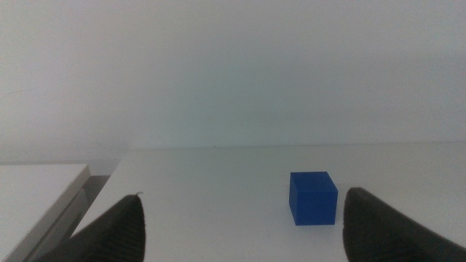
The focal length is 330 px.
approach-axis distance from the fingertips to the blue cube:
26.2 centimetres
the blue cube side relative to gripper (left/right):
Right
